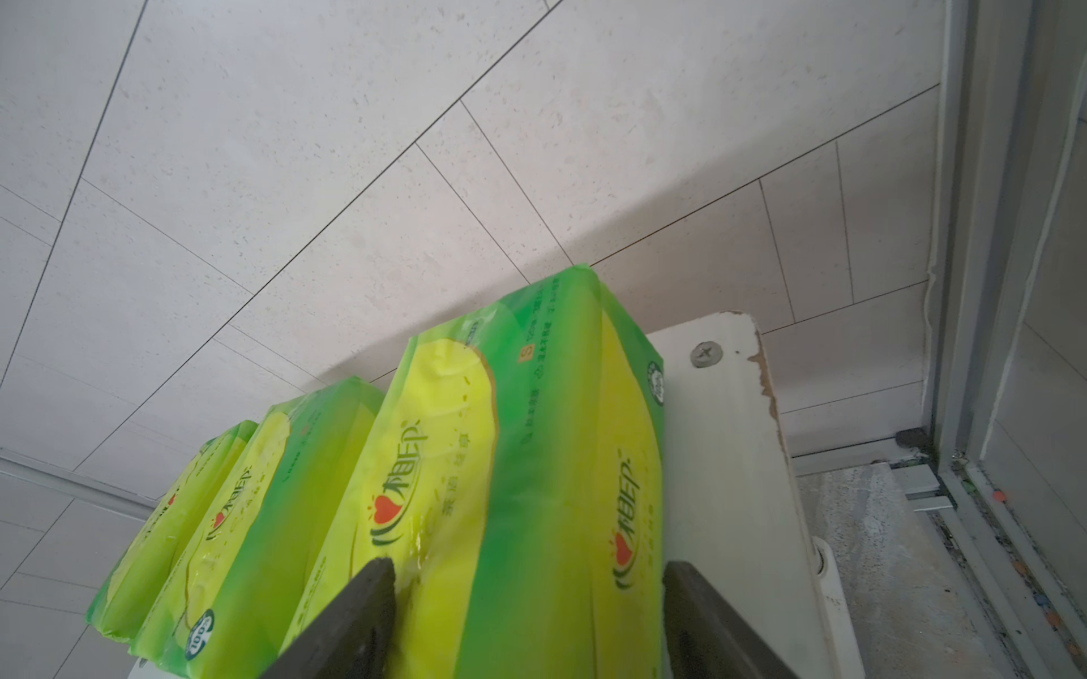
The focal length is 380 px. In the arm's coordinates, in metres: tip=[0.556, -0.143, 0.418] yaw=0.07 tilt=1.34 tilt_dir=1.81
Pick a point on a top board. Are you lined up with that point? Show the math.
Top board: pixel (723, 439)
Going straight down, the gripper lands at: (529, 576)
Gap right in the image ≈ 0.050 m
Gap up in the image ≈ 0.045 m
Image right, in the arm's axes = (cos(yaw), sin(yaw)) = (cos(0.07), sin(0.07)) = (0.998, 0.070)
Image up, in the arm's axes = (-sin(yaw), cos(yaw)) = (-0.070, 0.998)
Move = gap right · image right + gap up · image up = 0.050 · (0.998, 0.070) + 0.045 · (-0.070, 0.998) = (0.047, 0.048) m
New position = tip + move = (0.556, -0.143) + (0.047, 0.048) = (0.603, -0.095) m
Distance to move = √(0.047² + 0.048²) = 0.067 m
Lined up (within 0.02 m)? 0.067 ≥ 0.02, so no
